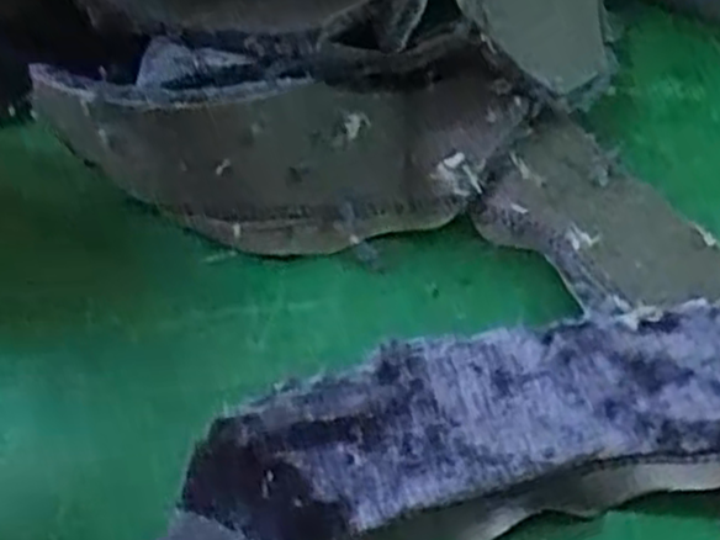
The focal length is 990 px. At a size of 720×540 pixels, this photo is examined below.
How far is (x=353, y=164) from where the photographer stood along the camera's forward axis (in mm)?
579

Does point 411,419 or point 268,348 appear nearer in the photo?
point 411,419

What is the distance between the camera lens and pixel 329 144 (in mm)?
571

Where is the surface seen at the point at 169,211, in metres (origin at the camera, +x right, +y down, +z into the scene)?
(-0.108, -0.033, 0.562)

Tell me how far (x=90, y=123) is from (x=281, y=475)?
22.1cm

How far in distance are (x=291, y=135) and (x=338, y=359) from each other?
0.128 m

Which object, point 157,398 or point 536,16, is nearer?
point 157,398

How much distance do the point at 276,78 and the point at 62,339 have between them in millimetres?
190

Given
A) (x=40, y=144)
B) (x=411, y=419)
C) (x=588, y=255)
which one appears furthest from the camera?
(x=40, y=144)

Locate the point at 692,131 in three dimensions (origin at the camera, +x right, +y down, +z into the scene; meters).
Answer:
(0.215, -0.090, 0.635)

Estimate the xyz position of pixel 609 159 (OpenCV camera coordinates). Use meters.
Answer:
(0.151, -0.067, 0.593)

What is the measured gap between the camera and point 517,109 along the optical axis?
586mm

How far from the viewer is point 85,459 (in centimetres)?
51.2

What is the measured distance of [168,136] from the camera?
523 millimetres

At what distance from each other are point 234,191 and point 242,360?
0.094 metres

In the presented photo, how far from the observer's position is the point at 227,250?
1.892ft

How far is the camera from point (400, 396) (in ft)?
1.633

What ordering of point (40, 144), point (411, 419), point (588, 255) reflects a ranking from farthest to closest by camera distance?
point (40, 144) > point (588, 255) > point (411, 419)

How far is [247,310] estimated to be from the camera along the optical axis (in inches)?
22.12

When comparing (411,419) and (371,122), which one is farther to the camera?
(371,122)

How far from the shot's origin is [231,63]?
57.7cm

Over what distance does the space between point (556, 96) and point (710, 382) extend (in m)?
0.198

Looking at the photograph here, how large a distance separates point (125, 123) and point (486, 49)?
0.707 ft
